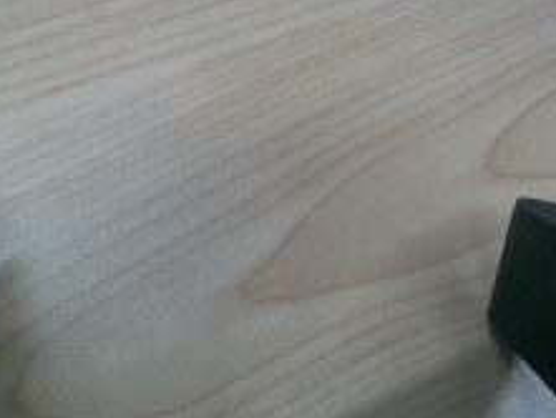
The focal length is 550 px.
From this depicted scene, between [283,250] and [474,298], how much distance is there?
0.117 ft

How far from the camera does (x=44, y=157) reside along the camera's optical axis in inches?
4.12

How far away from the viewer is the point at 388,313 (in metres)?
0.103

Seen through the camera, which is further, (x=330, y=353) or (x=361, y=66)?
(x=361, y=66)

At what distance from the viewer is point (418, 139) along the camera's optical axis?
120 mm

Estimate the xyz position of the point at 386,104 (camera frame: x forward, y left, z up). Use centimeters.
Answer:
(12.3, -2.3, 2.3)

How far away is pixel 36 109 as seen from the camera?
4.29 inches

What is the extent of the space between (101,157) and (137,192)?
11 mm

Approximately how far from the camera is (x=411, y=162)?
11.8cm

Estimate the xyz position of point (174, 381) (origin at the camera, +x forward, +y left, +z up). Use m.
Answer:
(0.092, 0.018, -0.029)

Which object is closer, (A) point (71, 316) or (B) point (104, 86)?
(A) point (71, 316)

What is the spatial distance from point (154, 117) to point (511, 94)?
0.257 ft

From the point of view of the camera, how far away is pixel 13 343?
8.9 centimetres

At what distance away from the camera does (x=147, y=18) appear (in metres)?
0.123

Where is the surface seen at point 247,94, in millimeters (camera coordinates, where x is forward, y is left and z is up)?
(118, 7, 25)

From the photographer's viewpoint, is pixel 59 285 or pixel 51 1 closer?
pixel 59 285

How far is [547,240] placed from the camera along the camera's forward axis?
83 millimetres

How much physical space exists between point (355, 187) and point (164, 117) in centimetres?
4.2

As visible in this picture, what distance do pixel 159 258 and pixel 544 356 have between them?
0.204 ft

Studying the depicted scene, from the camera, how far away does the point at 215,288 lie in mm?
100

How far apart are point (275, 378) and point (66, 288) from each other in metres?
0.040
